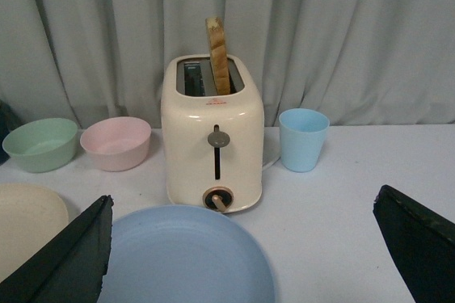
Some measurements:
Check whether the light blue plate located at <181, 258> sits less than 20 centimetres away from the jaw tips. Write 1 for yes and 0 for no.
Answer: 0
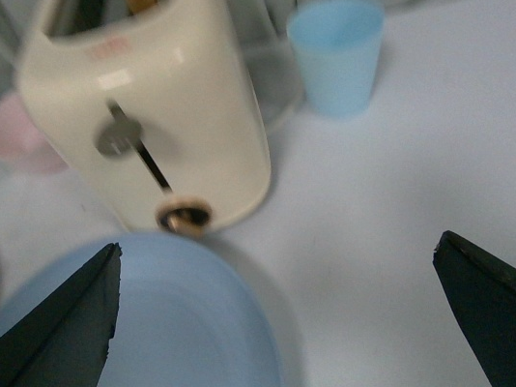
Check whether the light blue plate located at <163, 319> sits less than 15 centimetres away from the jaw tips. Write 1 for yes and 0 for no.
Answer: 0
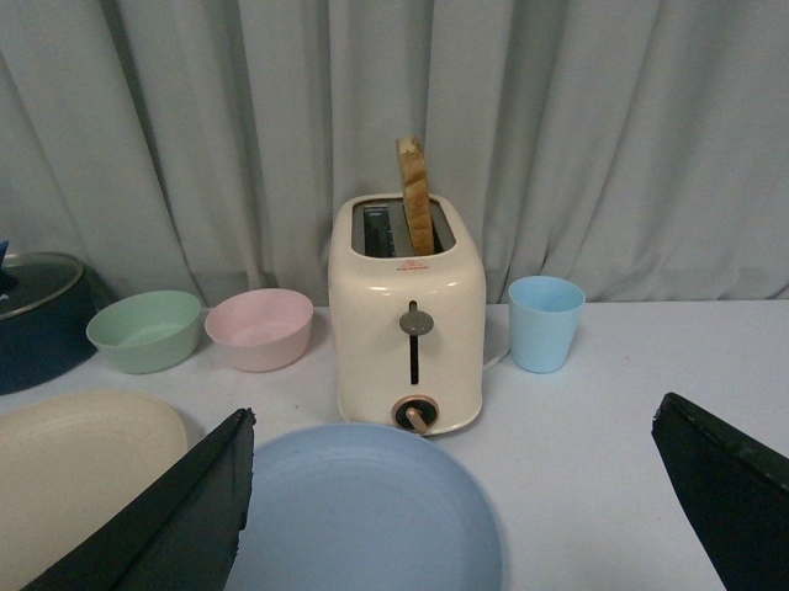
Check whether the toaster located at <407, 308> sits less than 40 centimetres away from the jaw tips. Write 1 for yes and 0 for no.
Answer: 1
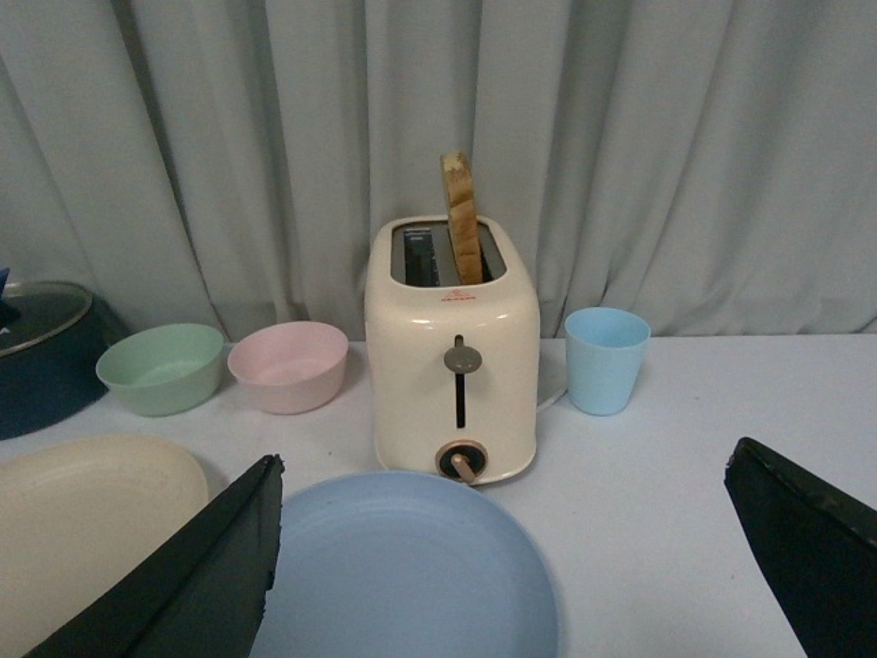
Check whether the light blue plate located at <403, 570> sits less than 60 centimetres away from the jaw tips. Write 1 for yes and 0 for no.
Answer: 1
